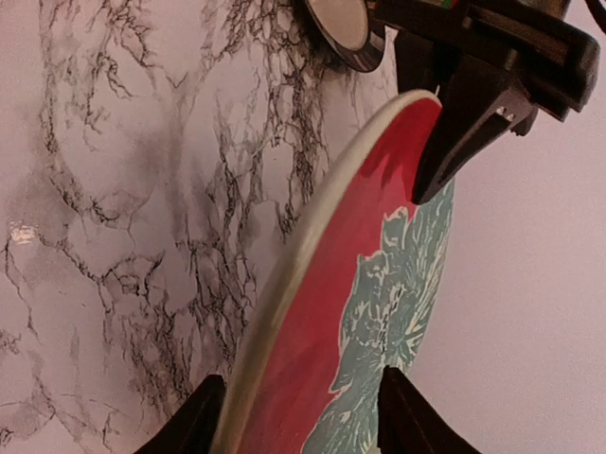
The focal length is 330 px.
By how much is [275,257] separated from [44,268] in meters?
0.188

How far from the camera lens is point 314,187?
1.087ft

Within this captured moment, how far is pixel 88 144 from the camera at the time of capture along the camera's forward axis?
15.7 cm

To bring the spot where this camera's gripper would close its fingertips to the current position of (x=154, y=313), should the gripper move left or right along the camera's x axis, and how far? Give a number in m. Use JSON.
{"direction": "left", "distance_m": 0.093}

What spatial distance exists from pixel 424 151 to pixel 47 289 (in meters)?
0.203

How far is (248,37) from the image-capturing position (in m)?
0.249

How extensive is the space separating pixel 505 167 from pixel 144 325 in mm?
551

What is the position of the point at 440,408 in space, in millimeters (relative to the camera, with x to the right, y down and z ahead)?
(283, 356, 521)

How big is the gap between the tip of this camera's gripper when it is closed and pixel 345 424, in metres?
0.089

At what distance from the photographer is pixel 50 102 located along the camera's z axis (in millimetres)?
136

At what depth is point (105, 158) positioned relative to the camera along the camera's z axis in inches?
6.55

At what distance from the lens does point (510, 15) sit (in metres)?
0.083

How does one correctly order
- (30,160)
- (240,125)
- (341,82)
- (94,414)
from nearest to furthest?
(30,160) → (94,414) → (240,125) → (341,82)

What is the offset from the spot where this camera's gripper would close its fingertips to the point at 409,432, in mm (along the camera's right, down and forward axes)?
(26, -3, -30)

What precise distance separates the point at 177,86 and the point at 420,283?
0.208 metres

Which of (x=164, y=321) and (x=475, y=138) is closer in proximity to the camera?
(x=475, y=138)

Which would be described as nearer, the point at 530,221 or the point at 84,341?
the point at 84,341

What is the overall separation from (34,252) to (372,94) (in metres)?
0.441

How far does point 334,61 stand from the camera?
0.356 metres

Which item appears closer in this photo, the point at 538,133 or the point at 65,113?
the point at 65,113

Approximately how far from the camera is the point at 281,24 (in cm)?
28.1

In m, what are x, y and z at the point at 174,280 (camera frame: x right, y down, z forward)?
(-0.081, 0.037, 0.208)

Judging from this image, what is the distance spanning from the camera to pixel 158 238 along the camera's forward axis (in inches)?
7.78

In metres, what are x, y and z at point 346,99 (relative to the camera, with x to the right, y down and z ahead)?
(0.063, -0.153, 0.378)

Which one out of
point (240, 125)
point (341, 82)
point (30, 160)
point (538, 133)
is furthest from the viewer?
point (538, 133)

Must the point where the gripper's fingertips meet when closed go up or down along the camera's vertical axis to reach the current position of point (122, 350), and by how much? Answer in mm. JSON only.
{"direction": "down", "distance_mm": 27}

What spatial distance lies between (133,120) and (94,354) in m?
0.145
